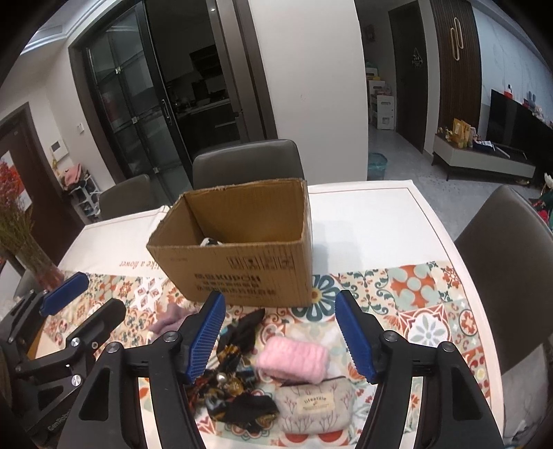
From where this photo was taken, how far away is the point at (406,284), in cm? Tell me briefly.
Looks like 31.9 centimeters.
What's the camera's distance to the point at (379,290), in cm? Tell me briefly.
Around 32.4 centimeters.
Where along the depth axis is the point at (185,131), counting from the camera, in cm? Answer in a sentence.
It's about 291.4 centimeters away.
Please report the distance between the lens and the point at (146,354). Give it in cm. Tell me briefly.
Roughly 6.1 centimeters from the viewpoint.
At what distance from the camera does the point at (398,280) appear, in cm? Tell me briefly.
32.7 centimeters.
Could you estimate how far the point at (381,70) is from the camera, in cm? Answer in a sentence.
It's roughly 244.2 centimeters from the lens.
